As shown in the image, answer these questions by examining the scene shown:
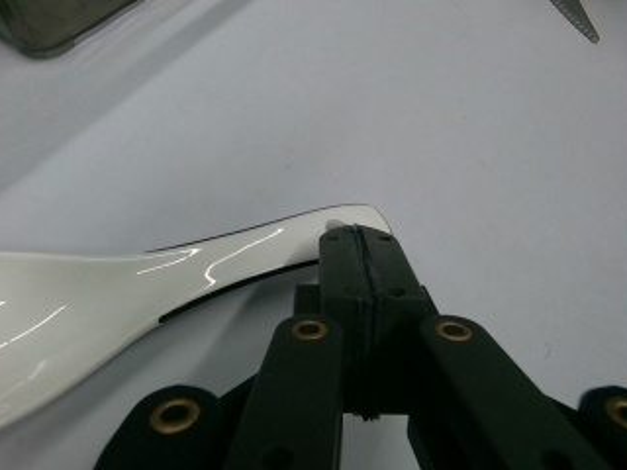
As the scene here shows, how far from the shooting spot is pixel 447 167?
5.88 inches

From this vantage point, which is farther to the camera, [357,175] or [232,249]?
[357,175]

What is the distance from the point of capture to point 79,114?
0.139 meters

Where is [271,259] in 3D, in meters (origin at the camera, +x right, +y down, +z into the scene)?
(-0.010, 0.006, 0.102)

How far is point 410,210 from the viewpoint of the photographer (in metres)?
0.139

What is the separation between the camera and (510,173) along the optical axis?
0.498 feet

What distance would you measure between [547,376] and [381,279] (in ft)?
0.238

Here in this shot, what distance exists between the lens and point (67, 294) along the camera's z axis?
0.093m

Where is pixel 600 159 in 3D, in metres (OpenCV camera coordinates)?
(0.110, -0.029, 0.161)

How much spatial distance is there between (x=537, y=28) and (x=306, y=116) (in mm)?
127

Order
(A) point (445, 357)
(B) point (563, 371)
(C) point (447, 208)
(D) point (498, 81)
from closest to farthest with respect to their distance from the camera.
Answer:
(A) point (445, 357), (B) point (563, 371), (C) point (447, 208), (D) point (498, 81)

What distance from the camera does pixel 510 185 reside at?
0.149 m

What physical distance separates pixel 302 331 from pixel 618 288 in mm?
120

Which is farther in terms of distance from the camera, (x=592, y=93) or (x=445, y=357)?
(x=592, y=93)

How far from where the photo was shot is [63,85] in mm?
144

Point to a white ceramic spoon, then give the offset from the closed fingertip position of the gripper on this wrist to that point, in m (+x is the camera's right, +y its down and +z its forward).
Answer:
[28,324], offset (-0.071, 0.011, -0.023)

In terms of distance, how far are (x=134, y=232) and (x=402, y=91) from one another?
110mm

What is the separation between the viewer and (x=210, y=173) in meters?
0.135
